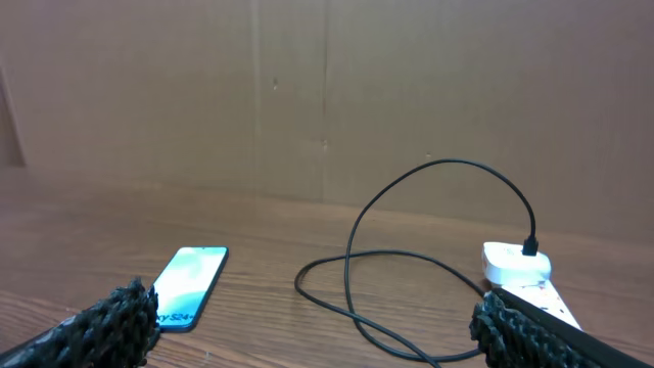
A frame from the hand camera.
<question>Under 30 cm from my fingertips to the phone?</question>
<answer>no</answer>
